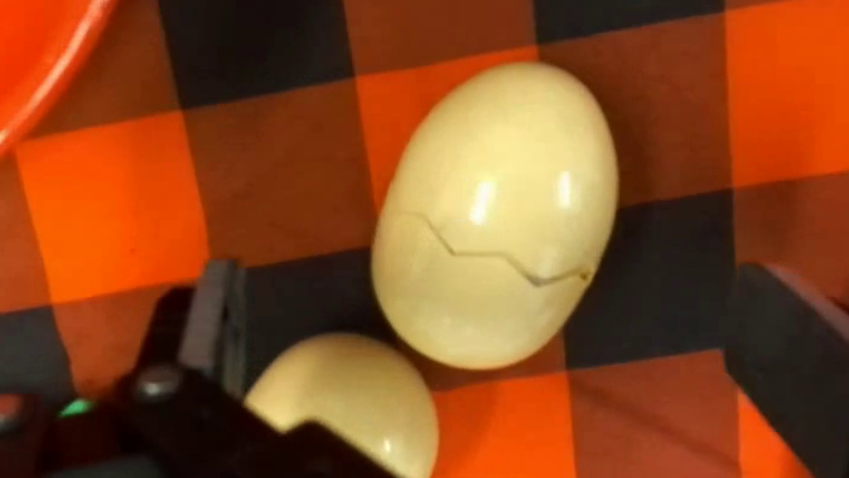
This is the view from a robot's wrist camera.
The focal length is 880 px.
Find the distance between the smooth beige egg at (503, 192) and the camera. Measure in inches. 6.2 in
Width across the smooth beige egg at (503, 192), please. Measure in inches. 1.6 in
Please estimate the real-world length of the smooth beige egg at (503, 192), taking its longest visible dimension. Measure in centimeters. 6.0 cm
